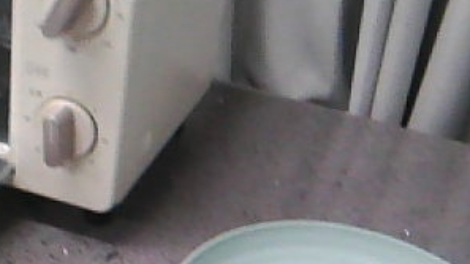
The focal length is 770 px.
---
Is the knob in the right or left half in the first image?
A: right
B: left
B
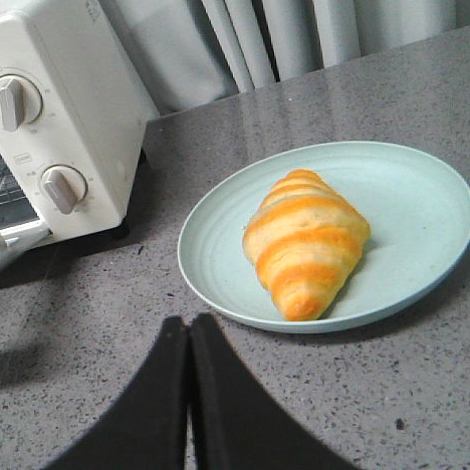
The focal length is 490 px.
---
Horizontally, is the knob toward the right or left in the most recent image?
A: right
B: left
B
